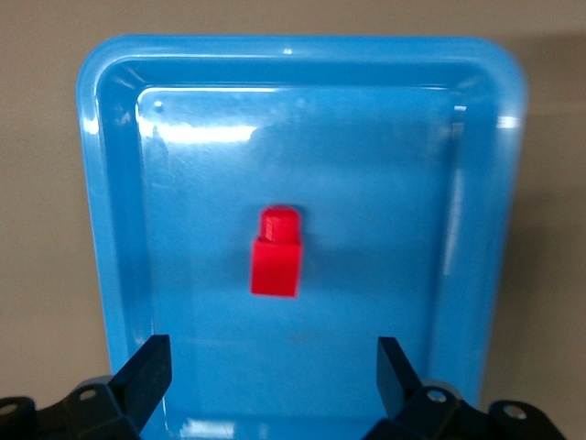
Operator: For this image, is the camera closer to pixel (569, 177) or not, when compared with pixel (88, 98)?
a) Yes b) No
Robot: b
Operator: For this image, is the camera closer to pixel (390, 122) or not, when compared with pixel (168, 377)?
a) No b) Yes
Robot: a
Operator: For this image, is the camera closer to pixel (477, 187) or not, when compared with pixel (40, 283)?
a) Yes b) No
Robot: a
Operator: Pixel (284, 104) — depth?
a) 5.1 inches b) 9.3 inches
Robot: b
